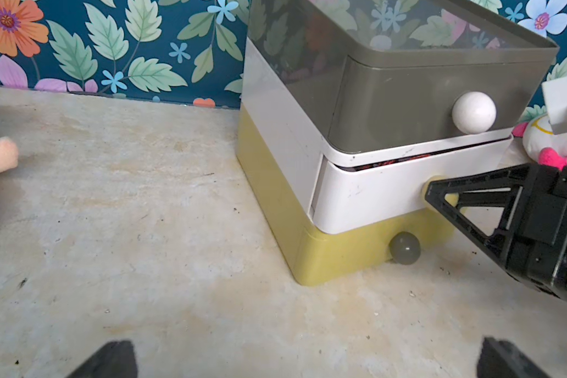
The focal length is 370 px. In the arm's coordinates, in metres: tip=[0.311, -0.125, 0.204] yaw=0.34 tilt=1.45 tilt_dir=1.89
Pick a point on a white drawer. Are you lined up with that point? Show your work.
White drawer: pixel (374, 190)
Spot straight below the gripper: below the image
Offset right in the image ≈ 0.062 m
Offset up in the image ≈ 0.166 m
Image right, in the arm's axes = (cos(yaw), sin(yaw)) = (cos(0.34), sin(0.34)) = (0.943, 0.333)
Image up, in the arm's axes = (-sin(yaw), cos(yaw)) = (-0.333, 0.943)
Move = offset right · image right + offset up · image up = 0.062 · (0.943, 0.333) + 0.166 · (-0.333, 0.943) = (0.003, 0.177) m
Target = tip + move = (0.311, -0.125) + (0.003, 0.177) = (0.314, 0.052) m
Distance to move = √(0.003² + 0.177²) = 0.177 m
Lined up (within 0.02 m)? 0.177 ≥ 0.02, so no
